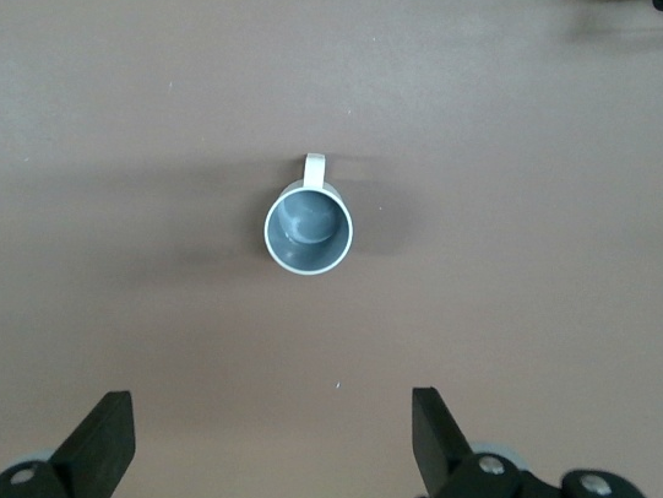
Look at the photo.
The gap between the jaw tips and the cup near (309, 231) is about 37.8 cm.
